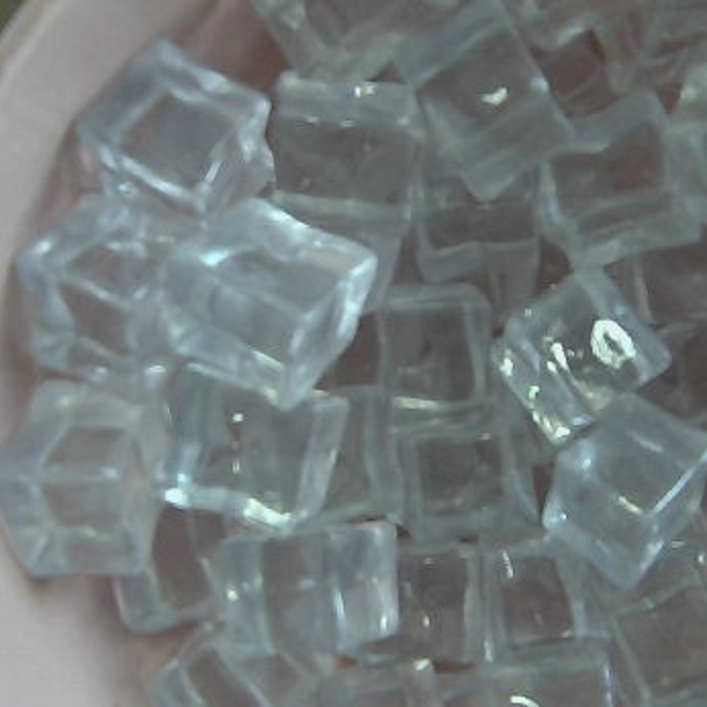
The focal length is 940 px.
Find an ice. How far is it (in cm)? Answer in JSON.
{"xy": [74, 489], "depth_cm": 14.3}
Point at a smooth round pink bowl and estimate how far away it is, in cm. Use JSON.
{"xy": [11, 669], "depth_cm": 13.9}
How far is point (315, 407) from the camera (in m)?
0.162
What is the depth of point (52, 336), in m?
0.145
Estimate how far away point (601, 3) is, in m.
0.158
